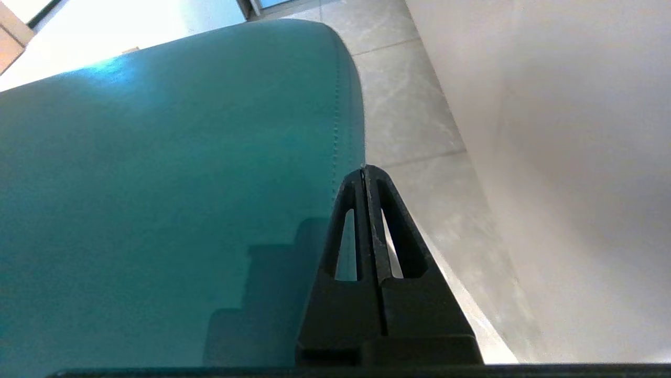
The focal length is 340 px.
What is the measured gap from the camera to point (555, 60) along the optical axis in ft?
1.04

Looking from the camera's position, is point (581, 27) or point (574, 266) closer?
point (581, 27)

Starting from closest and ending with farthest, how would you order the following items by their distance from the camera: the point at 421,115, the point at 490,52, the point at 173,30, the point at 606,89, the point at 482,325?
the point at 606,89 < the point at 490,52 < the point at 482,325 < the point at 421,115 < the point at 173,30

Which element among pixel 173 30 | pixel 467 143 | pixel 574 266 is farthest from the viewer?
pixel 173 30

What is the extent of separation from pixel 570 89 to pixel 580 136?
4.4 cm

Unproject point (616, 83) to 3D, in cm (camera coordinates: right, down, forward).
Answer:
(20.2, -7.7, 24.1)

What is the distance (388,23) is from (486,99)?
37.64 inches

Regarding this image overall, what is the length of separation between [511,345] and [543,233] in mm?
297

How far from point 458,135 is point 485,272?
0.40 meters

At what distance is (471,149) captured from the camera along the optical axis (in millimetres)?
737

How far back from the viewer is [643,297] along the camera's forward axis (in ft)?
0.84

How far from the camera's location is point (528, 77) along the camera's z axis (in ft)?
1.27

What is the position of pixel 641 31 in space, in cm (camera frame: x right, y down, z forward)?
(19.1, -10.0, 21.0)

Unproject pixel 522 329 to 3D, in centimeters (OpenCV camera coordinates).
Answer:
(34.3, 25.7, 61.9)

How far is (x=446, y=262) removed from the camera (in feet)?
2.38

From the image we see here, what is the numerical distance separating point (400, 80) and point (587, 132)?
90.5 cm

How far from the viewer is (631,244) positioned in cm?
25.9

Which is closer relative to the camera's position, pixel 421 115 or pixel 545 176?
pixel 545 176

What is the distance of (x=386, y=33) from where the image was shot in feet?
4.36

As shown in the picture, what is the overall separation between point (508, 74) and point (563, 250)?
23.4 cm

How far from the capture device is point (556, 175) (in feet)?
1.18

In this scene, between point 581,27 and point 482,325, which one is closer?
point 581,27

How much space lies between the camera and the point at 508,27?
41.7cm
